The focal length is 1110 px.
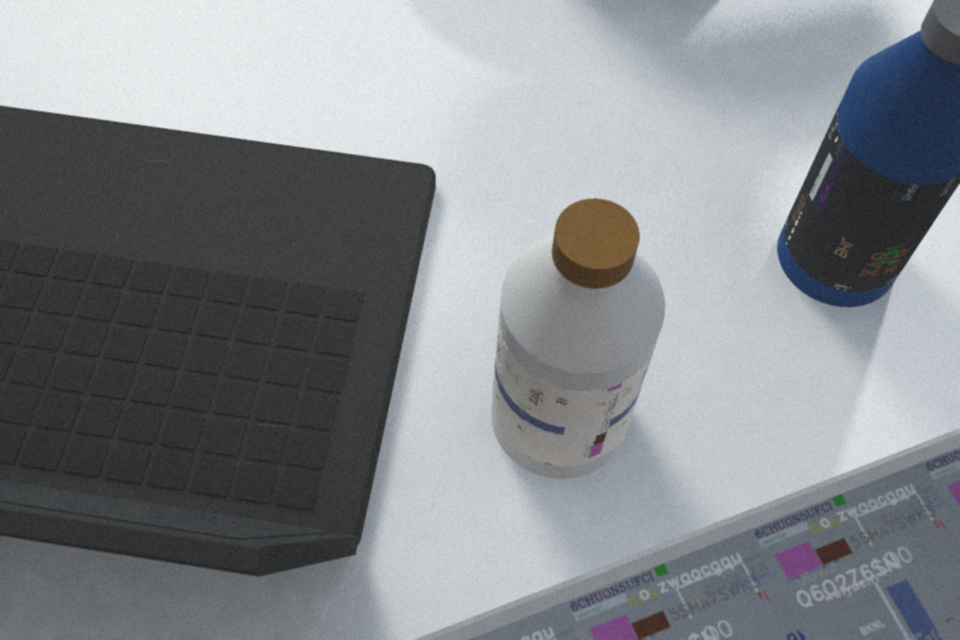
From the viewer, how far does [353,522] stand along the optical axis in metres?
0.478

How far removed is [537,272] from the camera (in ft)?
1.350

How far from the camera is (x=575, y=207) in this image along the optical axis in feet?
1.296

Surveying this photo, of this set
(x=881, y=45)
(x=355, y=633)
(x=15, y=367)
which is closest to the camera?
(x=355, y=633)

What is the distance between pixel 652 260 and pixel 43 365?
0.973ft

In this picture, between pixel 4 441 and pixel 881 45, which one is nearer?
pixel 4 441

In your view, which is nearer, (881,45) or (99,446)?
(99,446)

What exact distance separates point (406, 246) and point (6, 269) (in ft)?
0.630

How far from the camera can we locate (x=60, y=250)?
0.543 meters

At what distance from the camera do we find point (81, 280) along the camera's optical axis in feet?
1.750

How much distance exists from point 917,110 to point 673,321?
0.155 metres

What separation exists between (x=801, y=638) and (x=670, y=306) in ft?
2.235

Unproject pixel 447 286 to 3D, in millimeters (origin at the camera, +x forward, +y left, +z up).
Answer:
(553, 16, 17)

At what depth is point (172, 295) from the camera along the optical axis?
532mm

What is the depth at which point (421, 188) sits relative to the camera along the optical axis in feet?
1.863

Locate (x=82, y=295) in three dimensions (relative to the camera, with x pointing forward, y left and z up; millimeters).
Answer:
(530, 189, 12)

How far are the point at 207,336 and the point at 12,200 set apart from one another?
0.131 m

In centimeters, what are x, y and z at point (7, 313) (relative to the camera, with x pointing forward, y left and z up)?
(52.3, 22.2, 0.3)

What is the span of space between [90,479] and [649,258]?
0.938ft

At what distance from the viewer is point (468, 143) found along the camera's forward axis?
598 millimetres

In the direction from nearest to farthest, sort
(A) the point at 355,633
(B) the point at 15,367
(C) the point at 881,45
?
(A) the point at 355,633 → (B) the point at 15,367 → (C) the point at 881,45

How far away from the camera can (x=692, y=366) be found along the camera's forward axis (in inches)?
21.04
